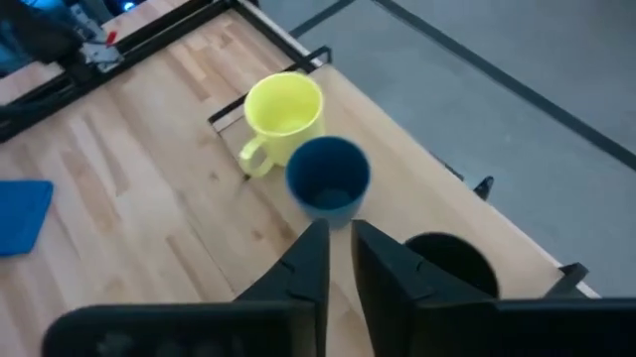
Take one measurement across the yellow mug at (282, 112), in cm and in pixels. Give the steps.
Physical span ≈ 10.7 cm
Edge pixels: (282, 72), (282, 165)
Apparent span = 165 - 72 = 93 px
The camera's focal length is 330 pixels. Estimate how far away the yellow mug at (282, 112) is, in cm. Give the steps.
Depth = focal length * physical span / apparent span = 330 * 10.7 / 93 = 38.0 cm
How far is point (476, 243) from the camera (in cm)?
36.3
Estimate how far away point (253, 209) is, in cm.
55.9
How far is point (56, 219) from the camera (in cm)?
58.2
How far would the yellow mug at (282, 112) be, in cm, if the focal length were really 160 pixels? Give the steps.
Depth = focal length * physical span / apparent span = 160 * 10.7 / 93 = 18.4 cm
